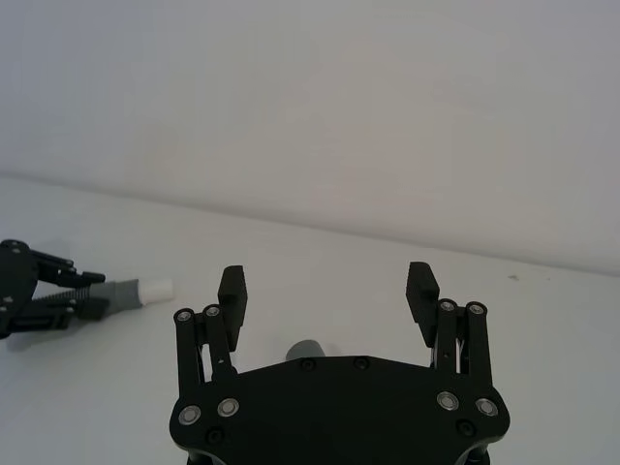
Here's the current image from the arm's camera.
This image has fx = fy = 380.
Prompt: How far back from the lens is the spot at pixel <208, 191>?
Response: 48.7 cm

Prompt: If I'm looking through this camera, how far away is the spot at pixel <513, 94>?
Response: 35.3 cm

Prompt: the depth at the spot at pixel <564, 48>?
Response: 32.7 cm

Prompt: How far are the spot at pixel <600, 308> and the spot at pixel <513, 94> from each other?
Response: 22.5 cm

Prompt: Judging from the image, how far is the spot at pixel <339, 427> from the spot at pixel <471, 105>?
Response: 35.1 cm

Prompt: Is the spot at pixel <339, 427> or the spot at pixel <600, 308> the nearer one?
Response: the spot at pixel <339, 427>

